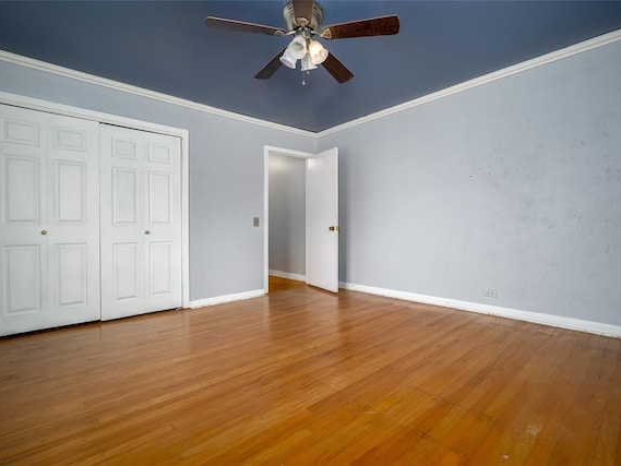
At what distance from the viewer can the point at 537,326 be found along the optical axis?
9.32 feet

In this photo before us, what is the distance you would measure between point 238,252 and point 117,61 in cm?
252

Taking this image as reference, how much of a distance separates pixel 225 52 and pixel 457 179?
2.89 m

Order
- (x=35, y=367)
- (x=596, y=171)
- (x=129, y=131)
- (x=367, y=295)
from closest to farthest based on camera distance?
1. (x=35, y=367)
2. (x=596, y=171)
3. (x=129, y=131)
4. (x=367, y=295)

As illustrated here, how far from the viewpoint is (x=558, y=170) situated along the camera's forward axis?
2.80 meters

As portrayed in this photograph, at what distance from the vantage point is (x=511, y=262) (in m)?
3.08

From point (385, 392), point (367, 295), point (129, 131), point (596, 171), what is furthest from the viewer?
point (367, 295)

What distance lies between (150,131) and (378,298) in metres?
3.64

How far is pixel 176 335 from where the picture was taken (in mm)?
2759

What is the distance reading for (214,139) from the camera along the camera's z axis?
3.93m

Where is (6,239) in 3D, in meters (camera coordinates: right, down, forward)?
(-2.82, 0.06, 2.68)

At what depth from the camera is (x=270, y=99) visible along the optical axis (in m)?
3.68

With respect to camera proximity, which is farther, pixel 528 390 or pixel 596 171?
pixel 596 171

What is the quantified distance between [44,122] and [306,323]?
329 centimetres

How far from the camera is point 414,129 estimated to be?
387 cm

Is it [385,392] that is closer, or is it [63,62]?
[385,392]

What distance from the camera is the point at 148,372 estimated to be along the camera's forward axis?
205 cm

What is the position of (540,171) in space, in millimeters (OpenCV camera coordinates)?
(2333, -618, 2898)

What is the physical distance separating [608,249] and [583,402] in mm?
1631

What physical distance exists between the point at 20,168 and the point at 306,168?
3.62 m

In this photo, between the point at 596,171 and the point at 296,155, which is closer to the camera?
the point at 596,171

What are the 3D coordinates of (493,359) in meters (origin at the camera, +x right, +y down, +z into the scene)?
(1.41, 0.97, 2.20)

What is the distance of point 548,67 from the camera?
2.84m
